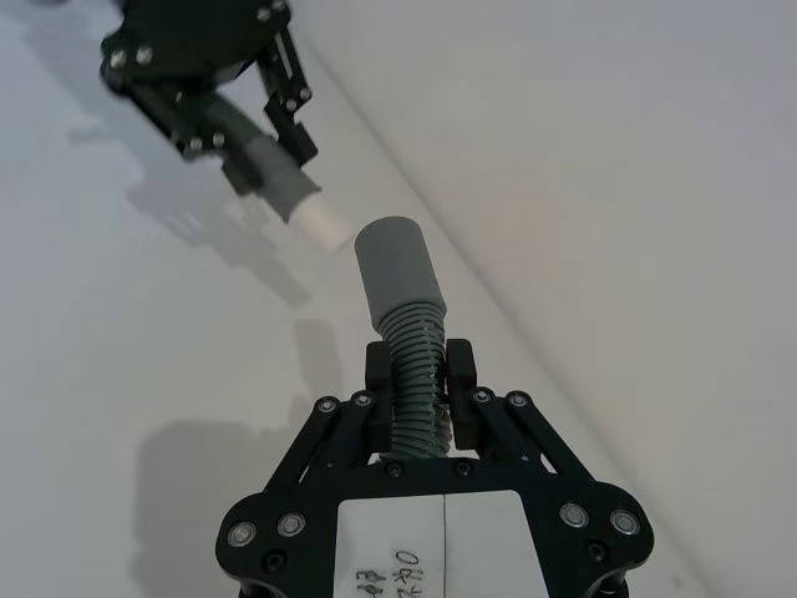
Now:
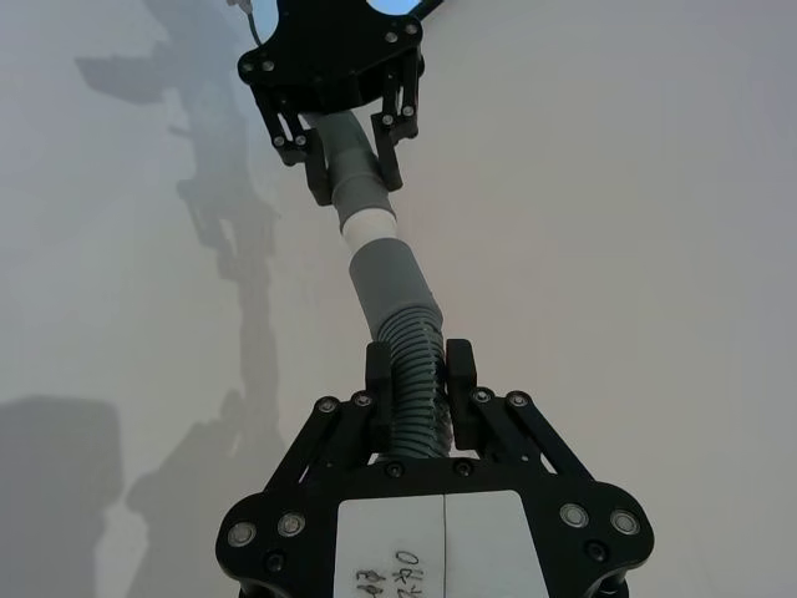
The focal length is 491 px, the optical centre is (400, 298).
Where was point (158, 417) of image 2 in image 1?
[139, 343]
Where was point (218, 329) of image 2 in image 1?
[178, 254]
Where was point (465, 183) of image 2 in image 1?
[405, 51]
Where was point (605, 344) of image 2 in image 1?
[591, 156]
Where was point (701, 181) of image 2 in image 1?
out of view
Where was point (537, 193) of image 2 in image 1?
[478, 29]
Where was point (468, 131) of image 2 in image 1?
out of view
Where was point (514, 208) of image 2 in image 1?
[461, 55]
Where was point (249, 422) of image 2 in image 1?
[236, 328]
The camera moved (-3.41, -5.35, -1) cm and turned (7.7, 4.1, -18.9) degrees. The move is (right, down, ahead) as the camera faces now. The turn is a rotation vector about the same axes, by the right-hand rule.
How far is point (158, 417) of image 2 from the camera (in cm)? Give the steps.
Same point in image 1: (139, 343)
Lens distortion: small
With the camera's turn undone = (139, 343) rotated by (-7.7, -4.1, 18.9) degrees = (78, 314)
Parallax in y = 314 - 417 = -103 px
Pixels from centre = 314 - 298 = 16 px
Depth = (focal length * move down - pixels from centre * move ahead) / parallax = (491 * (-5.35) - 16 * (-1)) / (-103) = (-2626.85 - (-16)) / (-103) = -2610.85 / (-103) = 25.3 cm
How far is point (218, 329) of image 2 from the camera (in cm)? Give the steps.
Same point in image 1: (178, 254)
Lens distortion: small
With the camera's turn undone = (178, 254) rotated by (-7.7, -4.1, 18.9) degrees = (154, 242)
Parallax in y = 242 - 329 = -87 px
Pixels from centre = 242 - 298 = -56 px
Depth = (focal length * move down - pixels from centre * move ahead) / parallax = (491 * (-5.35) - (-56) * (-1)) / (-87) = (-2626.85 - 56) / (-87) = -2682.85 / (-87) = 30.8 cm
